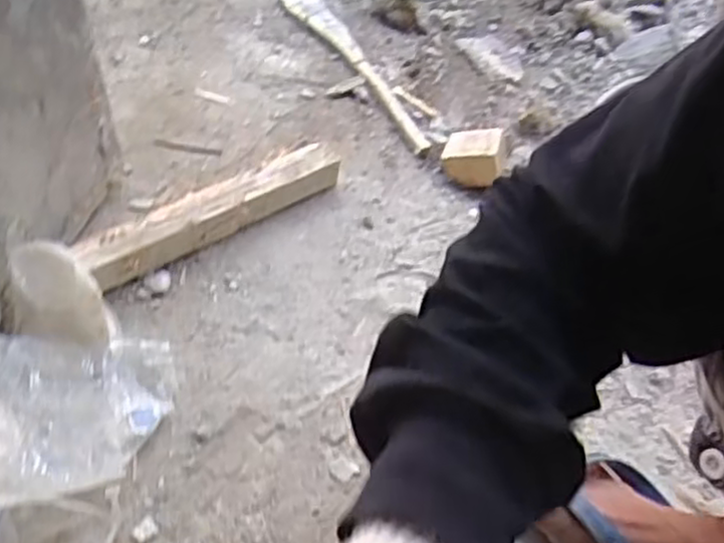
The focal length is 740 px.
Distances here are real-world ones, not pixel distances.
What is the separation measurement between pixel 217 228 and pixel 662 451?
0.425 metres

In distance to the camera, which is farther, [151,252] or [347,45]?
[347,45]

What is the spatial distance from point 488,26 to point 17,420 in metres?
0.837

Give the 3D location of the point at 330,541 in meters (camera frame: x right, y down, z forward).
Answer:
(-0.024, 0.188, 0.533)

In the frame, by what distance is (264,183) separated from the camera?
0.719 meters

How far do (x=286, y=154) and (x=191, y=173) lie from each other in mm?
104

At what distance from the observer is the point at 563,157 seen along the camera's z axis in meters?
0.353

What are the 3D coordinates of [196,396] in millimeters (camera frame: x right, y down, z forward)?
(-134, 100, 593)

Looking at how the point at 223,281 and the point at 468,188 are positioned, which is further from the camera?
the point at 468,188

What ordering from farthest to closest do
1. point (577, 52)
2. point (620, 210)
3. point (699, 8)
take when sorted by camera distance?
1. point (699, 8)
2. point (577, 52)
3. point (620, 210)

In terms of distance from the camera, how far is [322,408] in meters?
0.608

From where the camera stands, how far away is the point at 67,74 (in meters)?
0.609

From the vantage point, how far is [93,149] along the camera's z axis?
26.31 inches

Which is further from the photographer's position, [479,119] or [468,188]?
[479,119]

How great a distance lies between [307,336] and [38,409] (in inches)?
9.09

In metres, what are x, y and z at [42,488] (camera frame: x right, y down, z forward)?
(-0.200, 0.135, 0.455)

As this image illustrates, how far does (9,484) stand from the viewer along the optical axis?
452 millimetres

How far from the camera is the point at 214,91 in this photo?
0.884 meters

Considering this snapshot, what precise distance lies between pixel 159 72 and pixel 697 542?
73.9 centimetres

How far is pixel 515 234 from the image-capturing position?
34.1cm

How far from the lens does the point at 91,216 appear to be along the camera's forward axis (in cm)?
69.9

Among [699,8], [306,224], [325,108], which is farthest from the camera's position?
[699,8]

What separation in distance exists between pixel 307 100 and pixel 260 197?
0.747 feet
